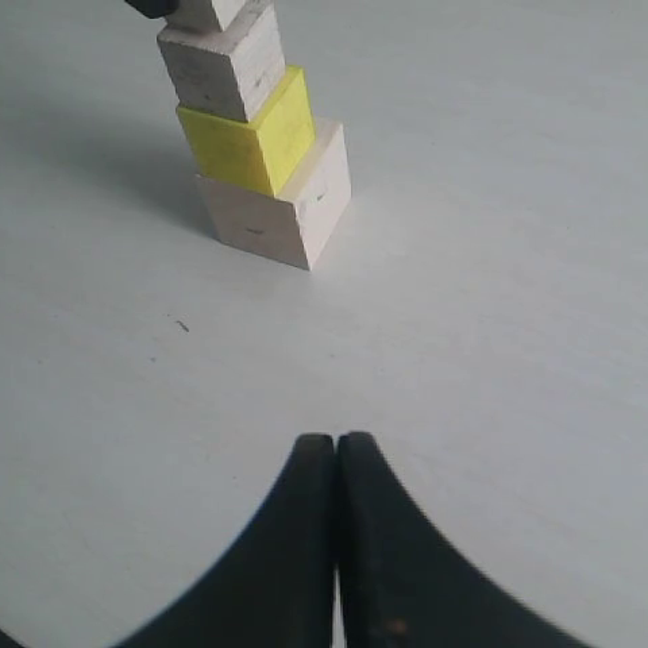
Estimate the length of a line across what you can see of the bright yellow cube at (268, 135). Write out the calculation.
Real size ≈ 8.2 cm
Edge pixels: (197, 161), (312, 120)
Apparent size = √((312 − 197)² + (161 − 120)²) = 122 px
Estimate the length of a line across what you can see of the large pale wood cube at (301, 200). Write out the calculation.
Real size ≈ 11.1 cm
Edge pixels: (220, 238), (349, 178)
Apparent size = √((349 − 220)² + (238 − 178)²) = 142 px
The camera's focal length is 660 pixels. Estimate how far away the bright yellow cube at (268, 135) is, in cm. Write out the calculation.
Depth = focal length × real size / apparent size = 660 × 8.2 / 122 = 44.4 cm
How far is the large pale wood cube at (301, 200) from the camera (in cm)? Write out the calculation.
Depth = focal length × real size / apparent size = 660 × 11.1 / 142 = 51.6 cm
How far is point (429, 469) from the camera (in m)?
0.42
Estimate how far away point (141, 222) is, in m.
0.56
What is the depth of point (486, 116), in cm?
57.6
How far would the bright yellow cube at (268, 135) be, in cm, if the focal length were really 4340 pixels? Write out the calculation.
Depth = focal length × real size / apparent size = 4340 × 8.2 / 122 = 291.7 cm
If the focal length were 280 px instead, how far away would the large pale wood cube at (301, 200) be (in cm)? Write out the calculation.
Depth = focal length × real size / apparent size = 280 × 11.1 / 142 = 21.9 cm
